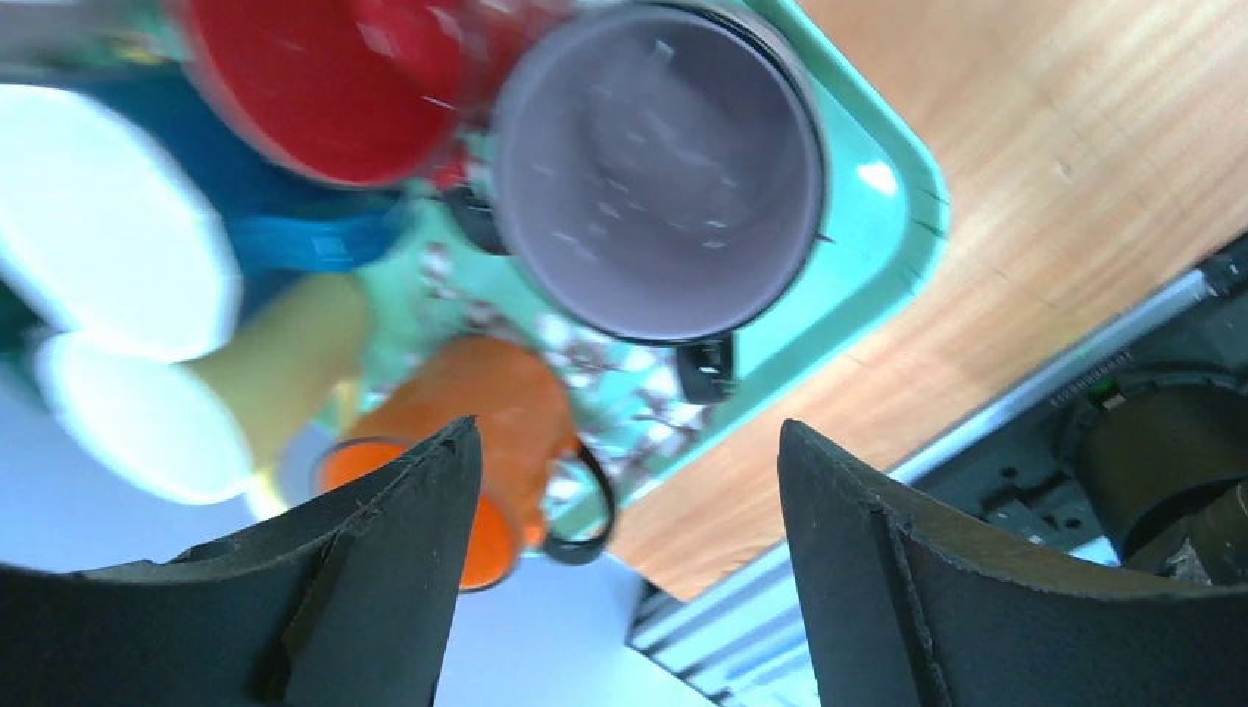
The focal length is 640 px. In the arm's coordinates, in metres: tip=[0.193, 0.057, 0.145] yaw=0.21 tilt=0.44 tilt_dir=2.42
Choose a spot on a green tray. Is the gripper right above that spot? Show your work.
Green tray: at (883, 192)
Where the gripper would land: (667, 353)
Gap right in the image ≈ 0.058 m
Gap up in the image ≈ 0.027 m
Image right, in the arm's axes = (cos(yaw), sin(yaw)) = (cos(0.21), sin(0.21)) = (0.978, 0.208)
Image up, in the arm's axes = (-sin(yaw), cos(yaw)) = (-0.208, 0.978)
Move = gap right × image right + gap up × image up = 0.058 × (0.978, 0.208) + 0.027 × (-0.208, 0.978) = (0.051, 0.038) m
Goal = tip + move = (0.193, 0.057) + (0.051, 0.038) = (0.244, 0.095) m
Length of the move = √(0.051² + 0.038²) = 0.064 m
Lined up (within 0.02 m)? 0.064 ≥ 0.02, so no
